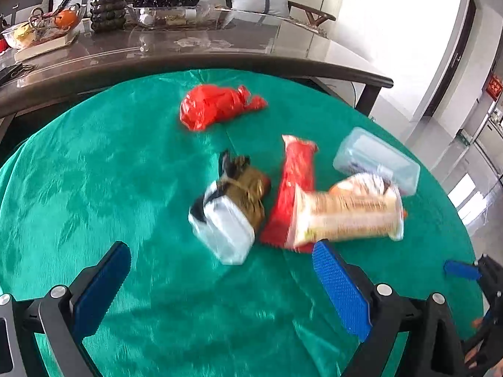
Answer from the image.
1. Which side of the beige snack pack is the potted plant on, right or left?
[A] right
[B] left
B
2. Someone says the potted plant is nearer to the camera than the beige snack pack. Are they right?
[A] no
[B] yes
A
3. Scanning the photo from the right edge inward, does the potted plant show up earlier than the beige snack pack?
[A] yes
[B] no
B
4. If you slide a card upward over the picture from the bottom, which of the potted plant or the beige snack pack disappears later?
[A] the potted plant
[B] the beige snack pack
A
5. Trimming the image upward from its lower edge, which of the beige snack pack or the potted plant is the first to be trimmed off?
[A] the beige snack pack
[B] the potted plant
A
